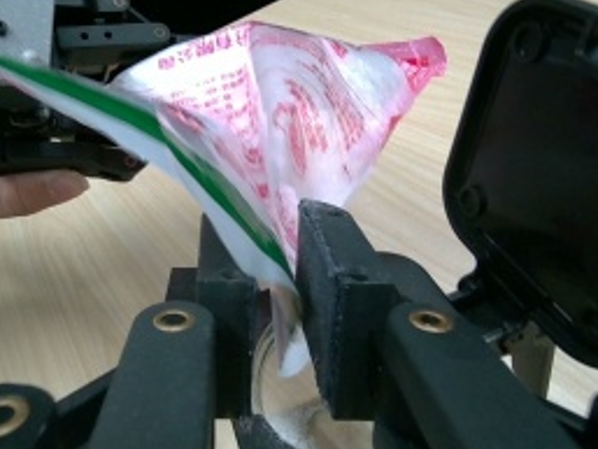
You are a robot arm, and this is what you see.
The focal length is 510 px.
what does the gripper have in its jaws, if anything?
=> a pink and white plastic packet
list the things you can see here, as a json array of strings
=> ["black gripper jaws", "pink and white plastic packet with a green stripe", "clear round container", "light wood-look surface", "part of a person's hand", "black open lid or panel", "black and grey mechanical parts"]
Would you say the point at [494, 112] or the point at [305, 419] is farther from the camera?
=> the point at [305, 419]
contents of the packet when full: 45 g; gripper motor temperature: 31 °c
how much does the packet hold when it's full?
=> it holds 45 g when full.
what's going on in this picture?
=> a black gripper is pinching a pink and white plastic packet with a green stripe above a clear round container, with a light wood-look surface behind it.
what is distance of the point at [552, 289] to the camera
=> approx. 13.9cm
